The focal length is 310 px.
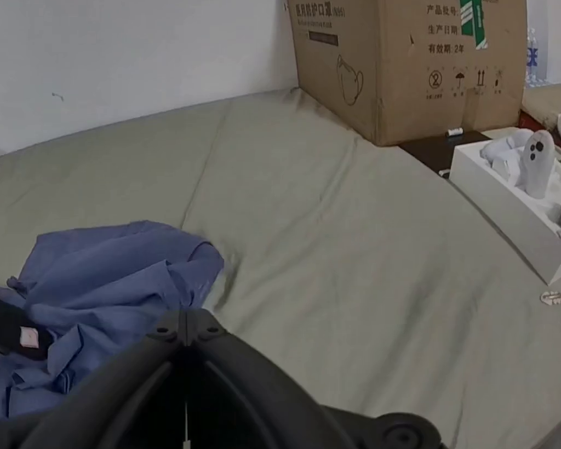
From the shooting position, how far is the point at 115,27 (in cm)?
81.1

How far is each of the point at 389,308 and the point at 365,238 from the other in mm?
119

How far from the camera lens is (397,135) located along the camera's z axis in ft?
2.170

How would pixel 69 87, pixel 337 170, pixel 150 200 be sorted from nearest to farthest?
pixel 150 200
pixel 337 170
pixel 69 87

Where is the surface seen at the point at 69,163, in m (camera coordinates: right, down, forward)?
(-0.590, -0.165, 0.722)

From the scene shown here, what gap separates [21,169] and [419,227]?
3.520 ft

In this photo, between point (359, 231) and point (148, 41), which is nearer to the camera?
point (359, 231)

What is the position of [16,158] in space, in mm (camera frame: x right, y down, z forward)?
(-954, -227, 826)

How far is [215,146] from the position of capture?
71.8 cm

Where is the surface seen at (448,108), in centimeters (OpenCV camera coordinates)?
(41.5, -24.6, 65.2)

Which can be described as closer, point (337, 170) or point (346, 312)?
point (346, 312)

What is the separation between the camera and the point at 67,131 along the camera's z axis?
37.98 inches

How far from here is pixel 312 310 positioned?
0.348 metres

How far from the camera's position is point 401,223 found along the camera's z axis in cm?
45.6

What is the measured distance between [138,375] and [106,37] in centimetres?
115.4

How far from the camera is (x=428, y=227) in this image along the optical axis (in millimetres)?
446

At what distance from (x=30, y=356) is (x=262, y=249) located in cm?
31.1

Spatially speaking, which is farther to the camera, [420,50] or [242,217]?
[420,50]

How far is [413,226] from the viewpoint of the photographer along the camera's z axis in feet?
1.477

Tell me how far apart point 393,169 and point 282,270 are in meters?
0.325

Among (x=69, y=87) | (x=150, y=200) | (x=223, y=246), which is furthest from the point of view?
(x=69, y=87)

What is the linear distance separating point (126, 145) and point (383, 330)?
0.784m

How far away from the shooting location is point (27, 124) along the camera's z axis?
88.8 cm
